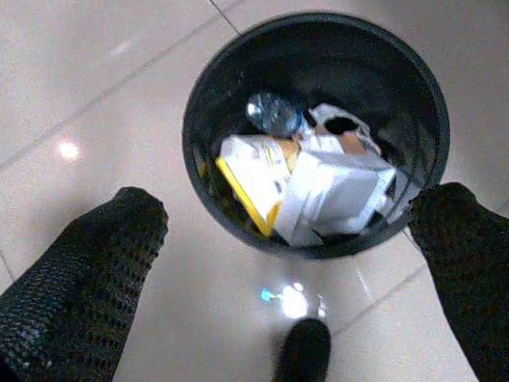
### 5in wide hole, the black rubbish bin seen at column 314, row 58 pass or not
No

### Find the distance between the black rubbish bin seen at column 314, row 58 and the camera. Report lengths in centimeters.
47.1cm

